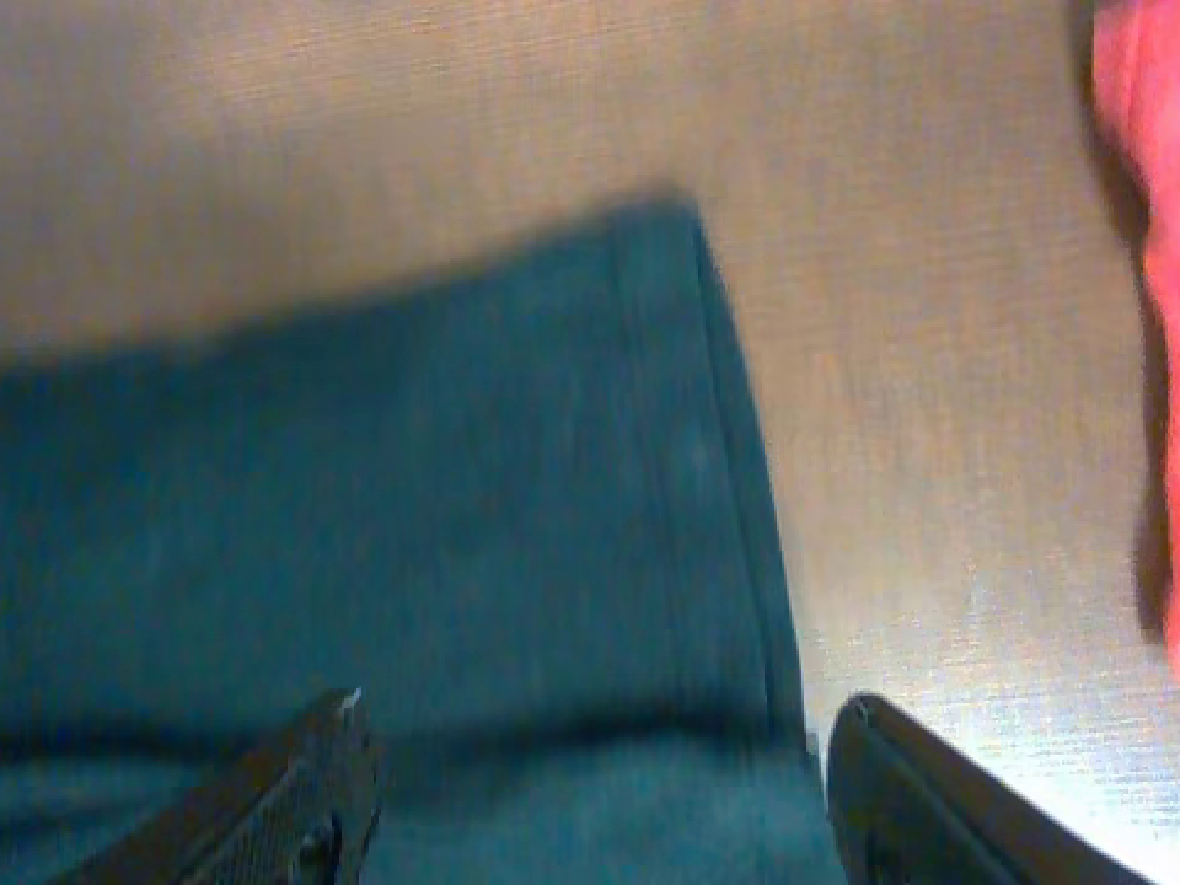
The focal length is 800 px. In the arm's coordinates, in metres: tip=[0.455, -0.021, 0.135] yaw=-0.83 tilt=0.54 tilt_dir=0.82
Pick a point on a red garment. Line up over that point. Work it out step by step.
Red garment: at (1178, 65)
Spot straight below the gripper: (626, 609)
Offset right in the image ≈ 0.154 m
Offset up in the image ≈ 0.152 m
Image right, in the arm's axes = (cos(yaw), sin(yaw)) = (cos(-0.83), sin(-0.83)) = (0.675, -0.738)
Image up, in the arm's axes = (-sin(yaw), cos(yaw)) = (0.738, 0.675)
Move = offset right · image right + offset up · image up = 0.154 · (0.675, -0.738) + 0.152 · (0.738, 0.675) = (0.216, -0.011) m
Goal = tip + move = (0.455, -0.021) + (0.216, -0.011) = (0.671, -0.032) m
Length of the move = √(0.216² + (-0.011)²) = 0.216 m
Already lined up (within 0.02 m)? 0.216 ≥ 0.02, so no
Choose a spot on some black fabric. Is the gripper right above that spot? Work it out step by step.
Black fabric: at (414, 500)
Spot straight below the gripper: (626, 609)
Offset right in the image ≈ -0.064 m
Offset up in the image ≈ 0.032 m
Image right, in the arm's axes = (cos(yaw), sin(yaw)) = (cos(-0.83), sin(-0.83)) = (0.675, -0.738)
Image up, in the arm's axes = (-sin(yaw), cos(yaw)) = (0.738, 0.675)
Move = offset right · image right + offset up · image up = -0.064 · (0.675, -0.738) + 0.032 · (0.738, 0.675) = (-0.020, 0.069) m
Goal = tip + move = (0.455, -0.021) + (-0.020, 0.069) = (0.435, 0.048) m
Length of the move = √((-0.020)² + 0.069²) = 0.072 m
Lined up (within 0.02 m)? 0.072 ≥ 0.02, so no
